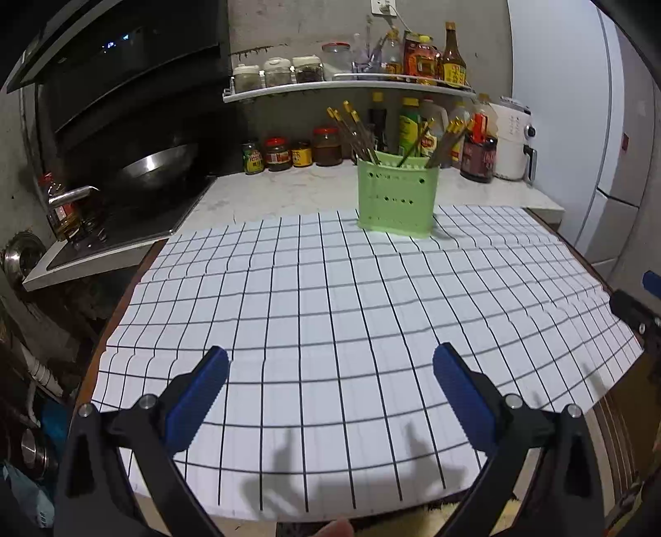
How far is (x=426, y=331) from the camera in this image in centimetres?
28.6

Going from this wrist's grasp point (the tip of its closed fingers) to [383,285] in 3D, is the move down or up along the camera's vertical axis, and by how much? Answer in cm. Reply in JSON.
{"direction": "up", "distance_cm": 2.5}

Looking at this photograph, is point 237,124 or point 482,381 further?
point 237,124

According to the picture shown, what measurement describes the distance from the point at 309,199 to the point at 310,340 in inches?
16.08

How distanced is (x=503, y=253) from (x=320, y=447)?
43.3 centimetres

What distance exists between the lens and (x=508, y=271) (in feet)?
1.160

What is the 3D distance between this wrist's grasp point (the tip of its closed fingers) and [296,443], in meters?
0.139

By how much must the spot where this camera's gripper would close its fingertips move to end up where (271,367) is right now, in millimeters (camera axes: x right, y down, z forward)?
(-63, 62, 131)

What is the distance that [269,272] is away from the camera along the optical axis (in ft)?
1.255

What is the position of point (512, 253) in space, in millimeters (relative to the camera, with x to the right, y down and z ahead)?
(344, -46, 388)

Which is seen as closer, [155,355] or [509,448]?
[509,448]

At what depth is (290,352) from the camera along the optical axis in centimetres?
27.6

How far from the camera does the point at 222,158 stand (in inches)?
31.23

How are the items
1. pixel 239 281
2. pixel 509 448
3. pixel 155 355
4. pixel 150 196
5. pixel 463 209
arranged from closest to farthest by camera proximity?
1. pixel 509 448
2. pixel 155 355
3. pixel 239 281
4. pixel 463 209
5. pixel 150 196

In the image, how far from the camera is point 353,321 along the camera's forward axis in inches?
12.06

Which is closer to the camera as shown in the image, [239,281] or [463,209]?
[239,281]

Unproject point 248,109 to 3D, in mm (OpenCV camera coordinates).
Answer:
(-276, -575, 698)

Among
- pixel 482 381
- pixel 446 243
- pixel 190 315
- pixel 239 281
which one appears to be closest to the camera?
pixel 482 381

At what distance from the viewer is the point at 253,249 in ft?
1.419

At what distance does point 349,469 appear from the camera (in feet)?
0.581

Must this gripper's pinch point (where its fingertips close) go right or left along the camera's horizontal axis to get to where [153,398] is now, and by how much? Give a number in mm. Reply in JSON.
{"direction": "left", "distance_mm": 59}

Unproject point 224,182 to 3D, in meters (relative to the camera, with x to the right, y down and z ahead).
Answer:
(-0.361, -0.329, 0.781)

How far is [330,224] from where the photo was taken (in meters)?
0.489

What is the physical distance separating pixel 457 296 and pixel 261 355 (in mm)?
268

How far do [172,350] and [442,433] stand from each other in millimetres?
327

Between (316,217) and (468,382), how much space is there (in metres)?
0.474

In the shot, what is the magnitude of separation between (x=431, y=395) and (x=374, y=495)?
11.5 cm
